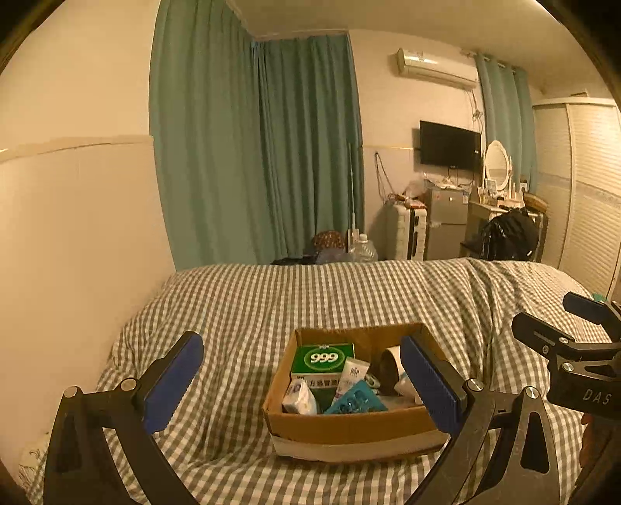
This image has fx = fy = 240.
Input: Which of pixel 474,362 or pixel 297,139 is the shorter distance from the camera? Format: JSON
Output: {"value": "pixel 474,362"}
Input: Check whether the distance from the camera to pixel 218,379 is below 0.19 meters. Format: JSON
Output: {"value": false}
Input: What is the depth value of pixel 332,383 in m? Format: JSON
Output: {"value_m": 0.294}
